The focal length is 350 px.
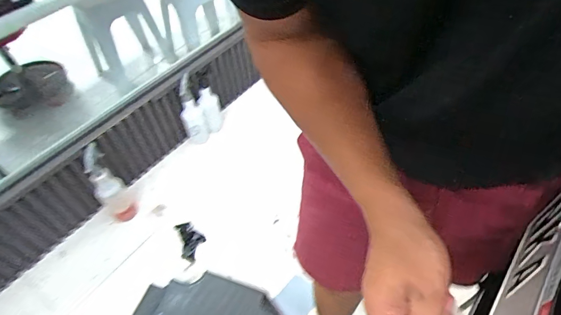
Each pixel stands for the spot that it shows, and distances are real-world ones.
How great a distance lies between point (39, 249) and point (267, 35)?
1455 millimetres

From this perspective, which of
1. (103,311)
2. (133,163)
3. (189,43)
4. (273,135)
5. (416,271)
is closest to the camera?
(416,271)

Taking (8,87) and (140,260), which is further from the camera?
(8,87)

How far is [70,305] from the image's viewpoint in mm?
1136

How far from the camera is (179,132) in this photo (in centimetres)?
147.2

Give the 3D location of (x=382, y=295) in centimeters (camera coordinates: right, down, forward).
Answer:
(7.6, 10.2, 26.4)

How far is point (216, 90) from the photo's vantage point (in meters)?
1.463

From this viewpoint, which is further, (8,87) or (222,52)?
(8,87)

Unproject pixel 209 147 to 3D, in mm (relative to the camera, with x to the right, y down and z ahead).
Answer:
(-324, -45, 1617)

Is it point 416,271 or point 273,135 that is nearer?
point 416,271

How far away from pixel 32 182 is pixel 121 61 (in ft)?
2.143

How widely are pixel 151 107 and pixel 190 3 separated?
1.923 ft

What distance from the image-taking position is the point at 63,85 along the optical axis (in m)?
1.910

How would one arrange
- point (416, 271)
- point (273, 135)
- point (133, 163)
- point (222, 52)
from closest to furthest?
point (416, 271)
point (133, 163)
point (222, 52)
point (273, 135)

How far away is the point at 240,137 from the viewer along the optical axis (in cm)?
174.0

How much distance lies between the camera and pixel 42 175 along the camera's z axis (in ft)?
3.717

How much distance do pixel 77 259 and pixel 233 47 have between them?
0.995 meters

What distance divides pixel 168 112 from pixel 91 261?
591 mm

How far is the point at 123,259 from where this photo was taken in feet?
4.048

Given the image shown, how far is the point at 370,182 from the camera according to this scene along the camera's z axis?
31.3 centimetres

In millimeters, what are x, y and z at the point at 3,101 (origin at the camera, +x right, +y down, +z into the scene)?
(-1458, -293, 1870)

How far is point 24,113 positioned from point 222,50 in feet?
4.877

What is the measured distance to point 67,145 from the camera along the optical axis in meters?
1.206
